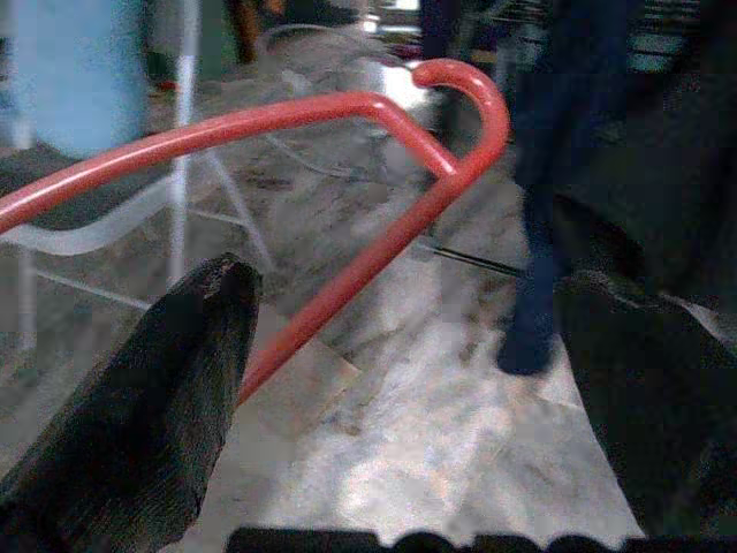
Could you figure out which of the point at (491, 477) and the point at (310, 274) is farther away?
the point at (310, 274)
